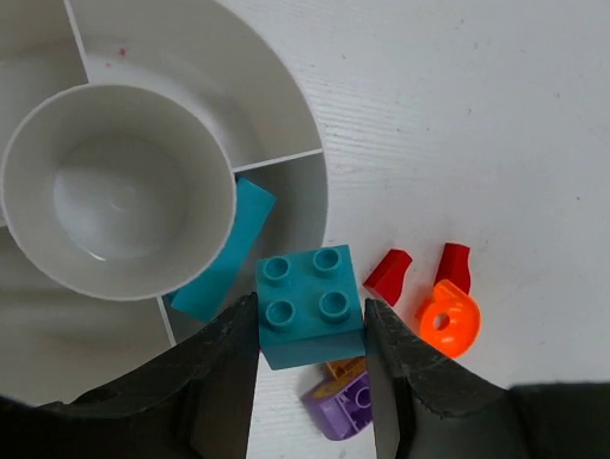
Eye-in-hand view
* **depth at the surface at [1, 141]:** 214 mm
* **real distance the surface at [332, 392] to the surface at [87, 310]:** 142 mm
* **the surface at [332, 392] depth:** 273 mm
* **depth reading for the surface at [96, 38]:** 181 mm
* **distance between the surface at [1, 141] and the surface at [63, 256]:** 106 mm
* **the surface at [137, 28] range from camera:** 176 mm
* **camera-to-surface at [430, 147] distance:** 312 mm
